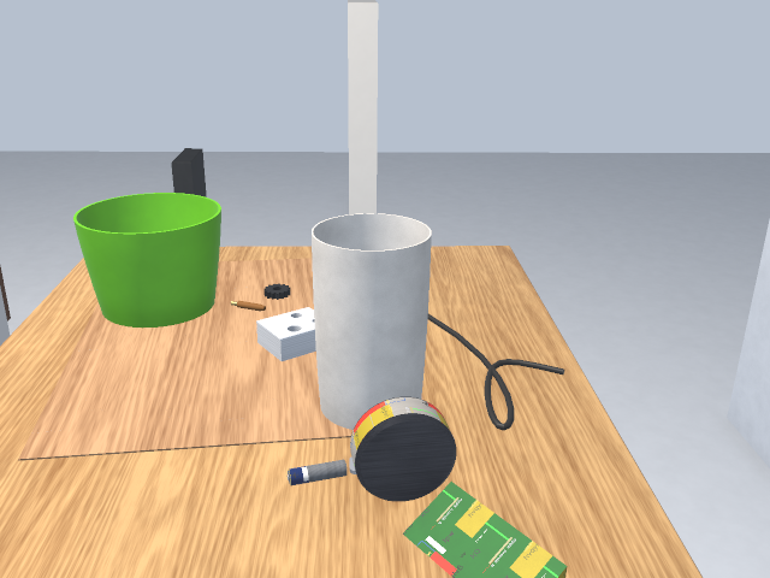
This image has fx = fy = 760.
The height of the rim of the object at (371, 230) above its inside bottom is 0.181 metres.
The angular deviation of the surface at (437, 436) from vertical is 1 deg.
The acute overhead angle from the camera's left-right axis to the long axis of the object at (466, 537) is 52 deg.
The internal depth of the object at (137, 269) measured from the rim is 0.120 metres.
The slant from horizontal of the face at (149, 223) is 83 deg.
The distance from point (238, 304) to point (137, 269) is 0.146 metres.
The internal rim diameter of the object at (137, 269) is 0.171 metres.
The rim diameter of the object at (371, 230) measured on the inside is 0.108 metres.
